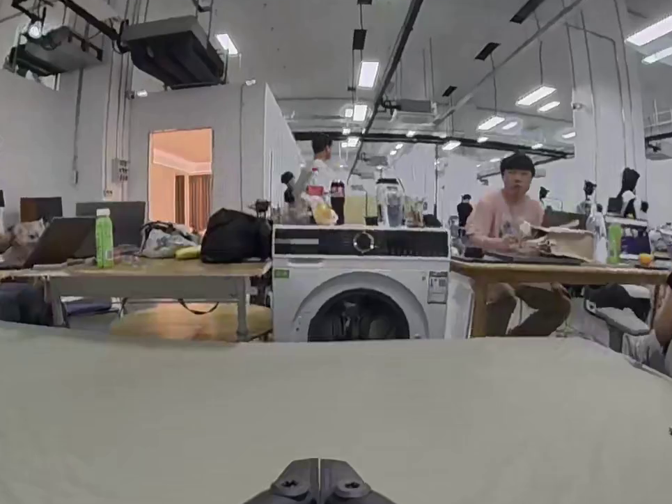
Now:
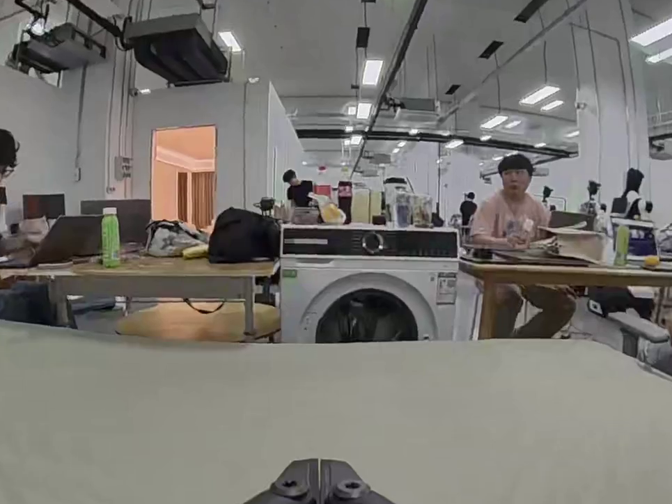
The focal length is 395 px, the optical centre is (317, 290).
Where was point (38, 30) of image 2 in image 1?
[35, 33]
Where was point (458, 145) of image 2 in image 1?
[455, 146]
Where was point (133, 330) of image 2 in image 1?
[127, 330]
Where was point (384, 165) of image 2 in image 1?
[382, 167]
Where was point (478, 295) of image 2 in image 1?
[472, 294]
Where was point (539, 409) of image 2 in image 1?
[525, 405]
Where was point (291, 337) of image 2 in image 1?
[283, 336]
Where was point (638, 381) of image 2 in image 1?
[627, 377]
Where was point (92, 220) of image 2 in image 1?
[87, 221]
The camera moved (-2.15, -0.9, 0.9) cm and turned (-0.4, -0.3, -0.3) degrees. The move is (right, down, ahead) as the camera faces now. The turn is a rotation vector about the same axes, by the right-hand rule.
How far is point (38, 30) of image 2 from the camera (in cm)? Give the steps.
Same point in image 1: (35, 33)
Lens distortion: too large to triangulate
Depth ~ 371.2 cm
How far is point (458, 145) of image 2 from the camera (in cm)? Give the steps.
Same point in image 1: (455, 146)
Lens distortion: too large to triangulate
Depth ~ 743.8 cm
